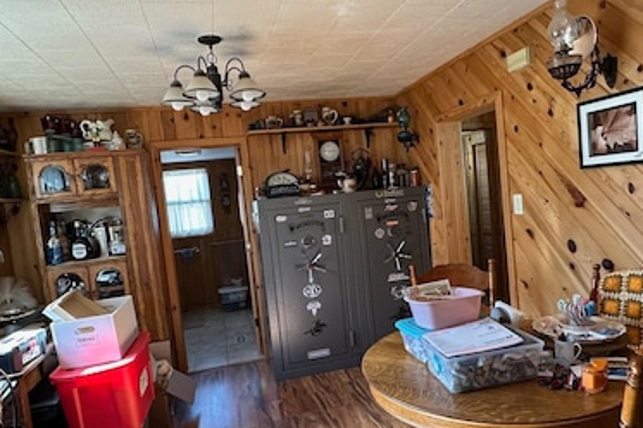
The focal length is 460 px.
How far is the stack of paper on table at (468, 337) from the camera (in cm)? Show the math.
Edge pixels: (430, 346), (513, 330)
Actual size ~ 29.0 cm
Size in pixels = sqrt((513 - 430)**2 + (346 - 330)**2) = 85 px
Distance = focal length * actual size / size in pixels = 460 * 29.0 / 85 = 156.9 cm
